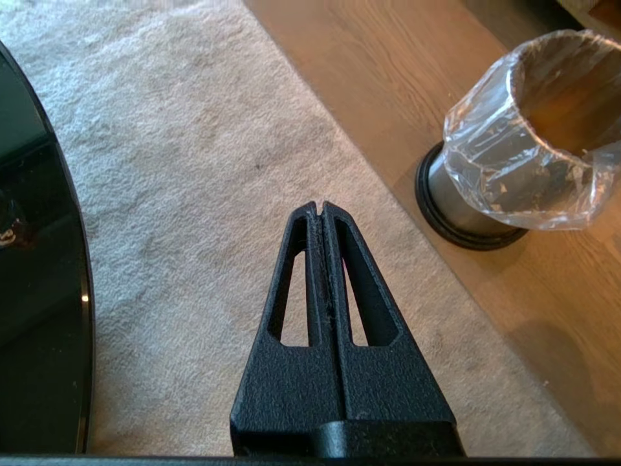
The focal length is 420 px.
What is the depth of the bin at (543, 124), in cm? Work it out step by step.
True span ≈ 22.1 cm
Edges: (494, 64), (606, 199)
Apparent span = √((606 - 494)² + (199 - 64)²) = 175 px
Distance from the camera = focal length · true span / apparent span = 420 · 22.1 / 175 = 53.0 cm
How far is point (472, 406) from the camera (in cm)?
69.8
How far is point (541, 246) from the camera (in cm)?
79.0
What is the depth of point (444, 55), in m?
0.920
